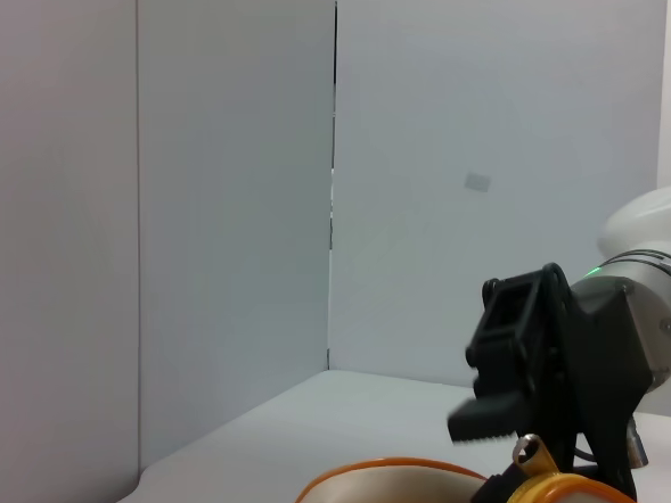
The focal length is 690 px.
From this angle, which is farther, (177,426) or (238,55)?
(238,55)

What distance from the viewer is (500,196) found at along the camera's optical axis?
888mm

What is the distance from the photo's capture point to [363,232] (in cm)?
96.2

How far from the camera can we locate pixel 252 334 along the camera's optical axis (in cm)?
77.8

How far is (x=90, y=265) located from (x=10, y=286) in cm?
7.6

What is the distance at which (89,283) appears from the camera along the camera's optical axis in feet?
1.75

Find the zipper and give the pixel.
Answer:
(526, 450)

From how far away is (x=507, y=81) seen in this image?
879mm

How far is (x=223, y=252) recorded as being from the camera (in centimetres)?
71.3

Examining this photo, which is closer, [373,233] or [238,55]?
[238,55]

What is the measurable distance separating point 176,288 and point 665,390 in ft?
1.91

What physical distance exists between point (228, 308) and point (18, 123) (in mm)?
316

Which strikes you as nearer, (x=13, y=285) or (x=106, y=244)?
(x=13, y=285)

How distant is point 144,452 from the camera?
0.61 meters

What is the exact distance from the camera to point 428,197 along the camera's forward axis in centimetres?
92.4

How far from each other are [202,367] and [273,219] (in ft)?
0.69

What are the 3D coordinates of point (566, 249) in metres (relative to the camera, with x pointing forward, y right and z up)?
(0.861, 0.284, 0.002)

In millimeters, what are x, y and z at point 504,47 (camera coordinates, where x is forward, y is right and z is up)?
(879, 210, 256)
